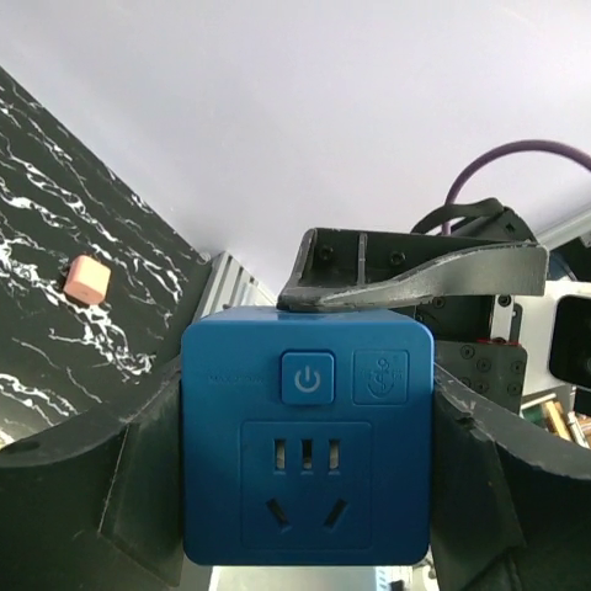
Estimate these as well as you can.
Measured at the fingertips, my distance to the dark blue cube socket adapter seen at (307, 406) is 4.1 cm.
